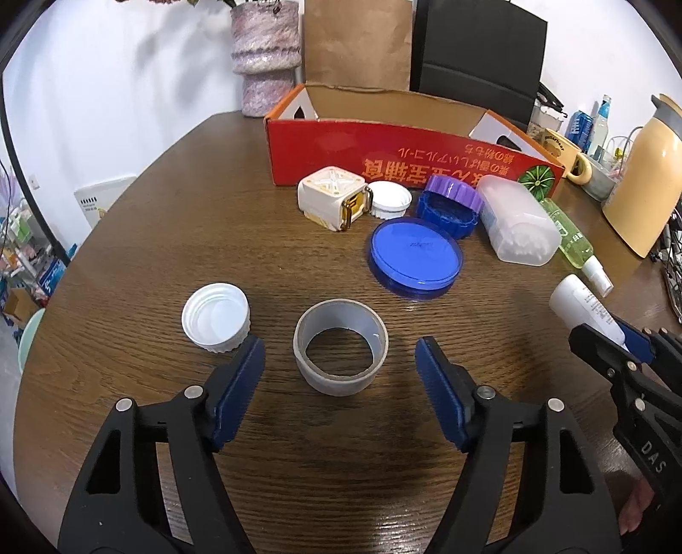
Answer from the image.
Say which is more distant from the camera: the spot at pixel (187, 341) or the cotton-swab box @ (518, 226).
The cotton-swab box @ (518, 226)
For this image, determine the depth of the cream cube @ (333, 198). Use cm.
18.1 cm
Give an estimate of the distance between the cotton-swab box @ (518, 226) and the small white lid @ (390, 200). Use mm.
107 mm
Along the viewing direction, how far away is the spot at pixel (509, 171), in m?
0.213 m
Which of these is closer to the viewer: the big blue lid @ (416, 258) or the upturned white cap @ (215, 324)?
The upturned white cap
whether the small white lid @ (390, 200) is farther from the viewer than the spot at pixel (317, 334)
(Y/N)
Y
